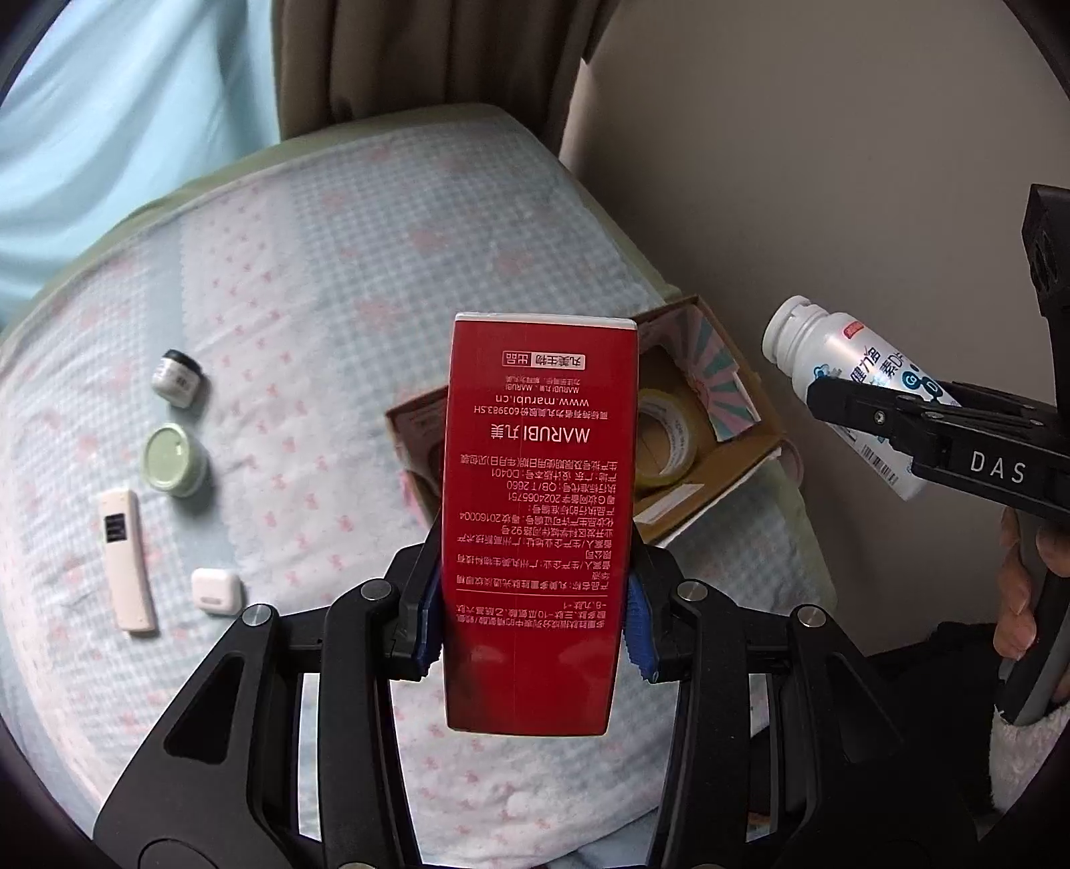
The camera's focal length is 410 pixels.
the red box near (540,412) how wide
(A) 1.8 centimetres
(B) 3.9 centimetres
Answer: (B)
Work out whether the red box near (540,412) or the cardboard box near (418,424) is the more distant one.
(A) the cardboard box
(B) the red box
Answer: (A)
